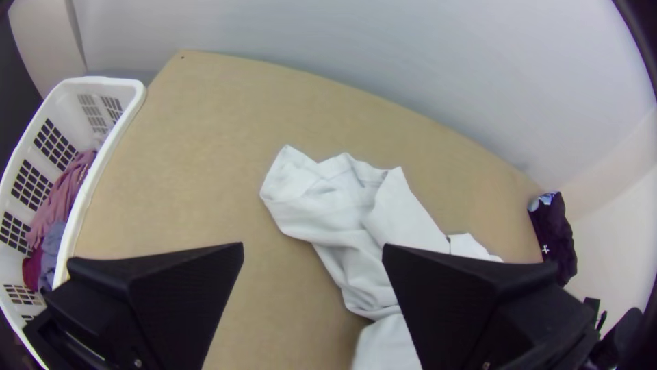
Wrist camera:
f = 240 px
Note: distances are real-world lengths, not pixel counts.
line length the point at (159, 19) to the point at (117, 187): 13.8 inches.
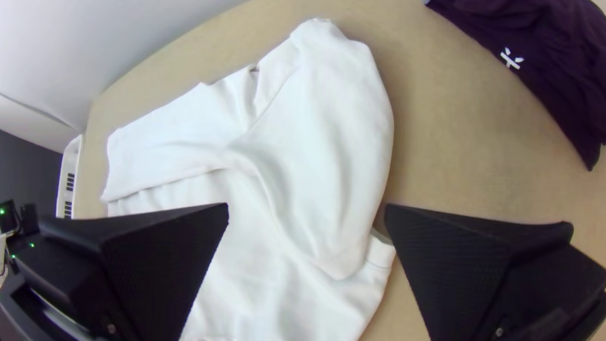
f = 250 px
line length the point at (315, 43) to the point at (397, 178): 6.4 inches.
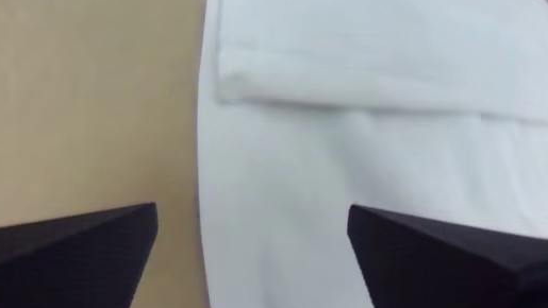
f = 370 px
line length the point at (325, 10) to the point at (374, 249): 6.1 inches.
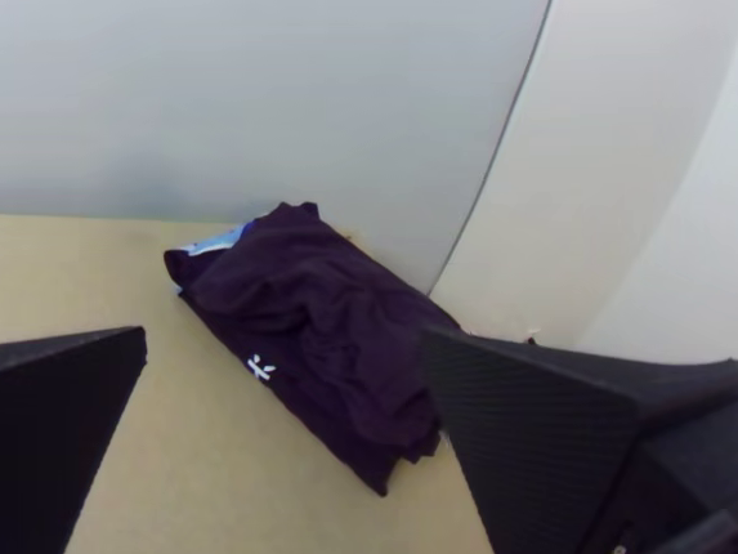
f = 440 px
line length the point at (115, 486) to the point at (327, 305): 8.8 inches.
